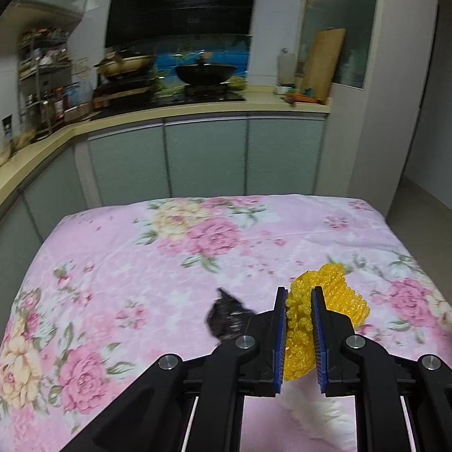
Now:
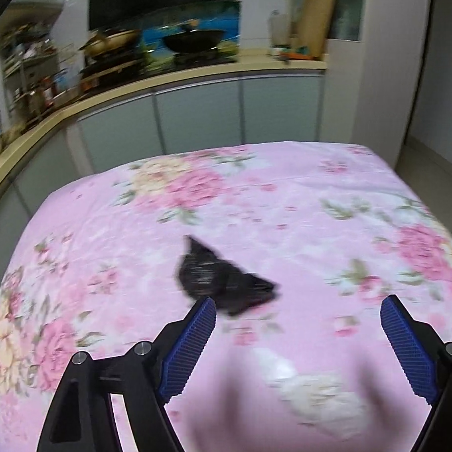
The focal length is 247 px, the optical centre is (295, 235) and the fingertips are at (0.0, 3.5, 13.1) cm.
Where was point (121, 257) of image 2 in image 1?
[147, 296]
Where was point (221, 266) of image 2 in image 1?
[247, 316]
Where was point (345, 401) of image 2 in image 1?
[345, 421]
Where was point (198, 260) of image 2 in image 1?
[230, 310]
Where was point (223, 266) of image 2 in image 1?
[249, 315]
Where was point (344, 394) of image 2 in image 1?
[344, 416]
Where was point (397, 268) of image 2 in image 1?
[388, 317]
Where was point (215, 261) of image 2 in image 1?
[243, 311]
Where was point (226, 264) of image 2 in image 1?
[251, 314]
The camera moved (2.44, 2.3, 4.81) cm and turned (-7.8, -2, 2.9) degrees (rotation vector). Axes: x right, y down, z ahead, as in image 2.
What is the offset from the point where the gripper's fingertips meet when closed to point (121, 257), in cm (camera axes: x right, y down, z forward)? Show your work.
Same point in image 1: (147, 296)
Lens distortion: too large to triangulate
Depth by eye ≈ 22.1 cm
Right of the camera ≈ -19.2 cm
Down from the camera ≈ 2.4 cm
Offset = (right, down, depth) - fingertips = (-19.2, 2.4, 22.1) - (0.0, 3.5, 13.1) = (-19.2, -1.1, 9.0) cm
Between the fingers? no
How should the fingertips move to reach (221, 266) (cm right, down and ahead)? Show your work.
Same point in image 1: (247, 316)
Lens distortion: small
Without the rotation = (247, 316) rotated by (7.8, 2, -2.9) degrees = (261, 282)
Parallax in x = 261 - 221 = 40 px
Pixels from centre = 261 - 295 = -34 px
Depth = (focal length · move right - pixels from centre · move ahead) / parallax = (247 · 2.44 - (-34) · 4.81) / 40 = (602.68 - (-163.54)) / 40 = 766.22 / 40 = 19.2 cm
Right of the camera ≈ -6.0 cm
Down from the camera ≈ 2.5 cm
Offset = (right, down, depth) - fingertips = (-6.0, 2.5, 19.2) - (0.0, 3.5, 13.1) = (-6.0, -1.0, 6.1) cm
Between the fingers? no
